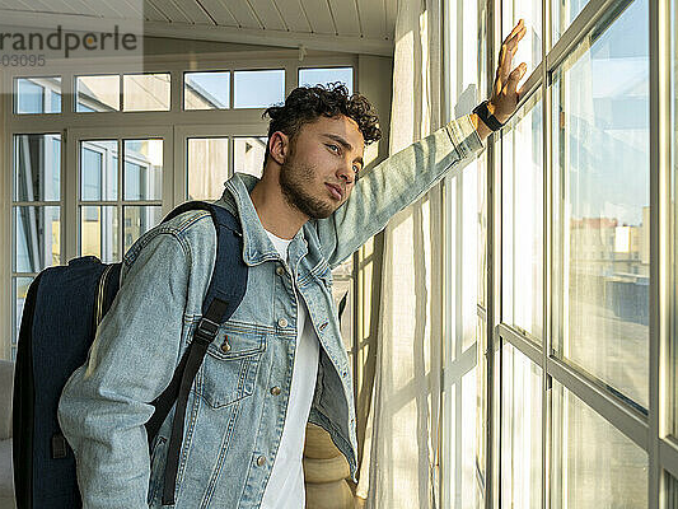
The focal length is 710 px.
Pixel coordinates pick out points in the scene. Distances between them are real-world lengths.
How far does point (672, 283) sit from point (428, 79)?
1.62 metres

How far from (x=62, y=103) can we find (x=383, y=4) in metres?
2.45

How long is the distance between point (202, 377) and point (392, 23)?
301cm

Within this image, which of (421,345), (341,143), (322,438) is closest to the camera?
(341,143)

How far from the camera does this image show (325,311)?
1609 millimetres

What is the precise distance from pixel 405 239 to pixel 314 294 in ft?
2.80

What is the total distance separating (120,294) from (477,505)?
4.69ft

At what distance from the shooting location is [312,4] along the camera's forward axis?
3800mm

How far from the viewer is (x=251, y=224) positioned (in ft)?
4.95

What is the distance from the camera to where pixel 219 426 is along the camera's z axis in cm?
146

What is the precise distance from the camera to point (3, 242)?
4950mm

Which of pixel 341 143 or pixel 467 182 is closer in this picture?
pixel 341 143

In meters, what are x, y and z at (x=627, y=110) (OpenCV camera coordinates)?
(0.34, -0.17, 0.84)

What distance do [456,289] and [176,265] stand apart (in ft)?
3.56

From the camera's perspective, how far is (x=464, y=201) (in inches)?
84.9

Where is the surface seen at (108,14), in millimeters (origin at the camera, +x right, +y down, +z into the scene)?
(-1463, -1523, 4524)

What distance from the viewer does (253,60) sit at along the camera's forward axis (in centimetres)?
464

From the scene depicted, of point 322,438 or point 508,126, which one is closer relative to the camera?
point 508,126

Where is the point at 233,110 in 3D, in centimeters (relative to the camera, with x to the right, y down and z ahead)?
(-69, -95, 467)

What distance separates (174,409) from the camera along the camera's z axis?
143 cm

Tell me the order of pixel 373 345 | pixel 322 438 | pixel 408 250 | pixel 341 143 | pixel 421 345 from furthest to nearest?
pixel 373 345 → pixel 322 438 → pixel 408 250 → pixel 421 345 → pixel 341 143

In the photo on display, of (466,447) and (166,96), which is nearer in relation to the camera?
(466,447)

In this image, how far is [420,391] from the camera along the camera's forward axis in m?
1.99
